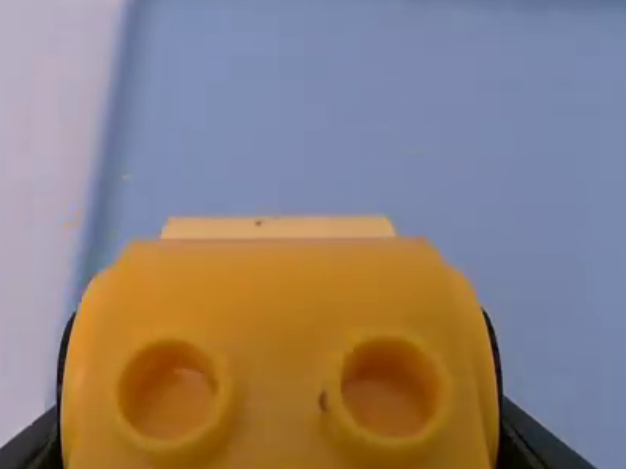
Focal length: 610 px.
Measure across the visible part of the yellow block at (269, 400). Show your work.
Physical size: about 5.2 cm
Endpoints: (63, 400), (497, 400)
Apparent size = 497 - 63 = 434 px
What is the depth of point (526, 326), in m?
0.194
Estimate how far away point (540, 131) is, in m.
0.228
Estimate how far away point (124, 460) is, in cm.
6.3
